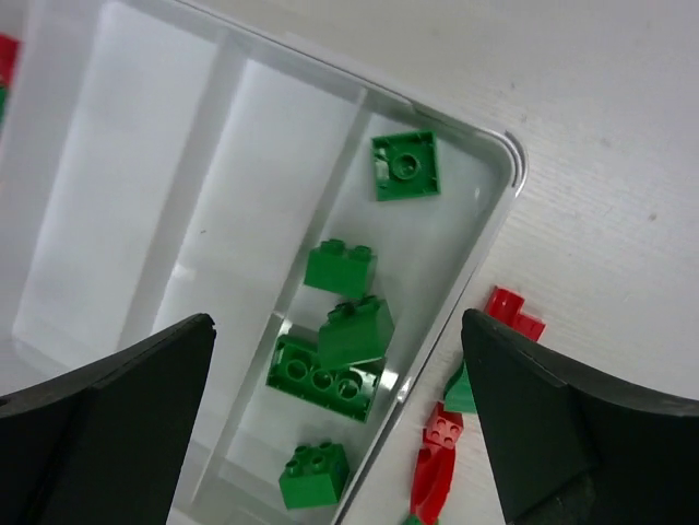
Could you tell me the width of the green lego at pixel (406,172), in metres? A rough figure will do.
Probably around 0.03 m.
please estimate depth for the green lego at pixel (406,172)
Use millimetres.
Somewhere near 217 mm.
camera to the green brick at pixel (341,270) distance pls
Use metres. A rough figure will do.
Roughly 0.22 m.
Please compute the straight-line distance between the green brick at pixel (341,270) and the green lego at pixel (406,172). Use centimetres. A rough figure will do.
They're about 6 cm apart.
